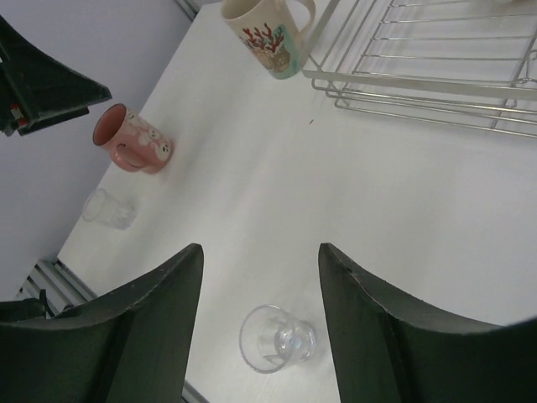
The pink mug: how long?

Looks like 141 millimeters.

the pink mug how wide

It's about 99 millimeters across.

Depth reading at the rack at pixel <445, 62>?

Around 416 millimeters.

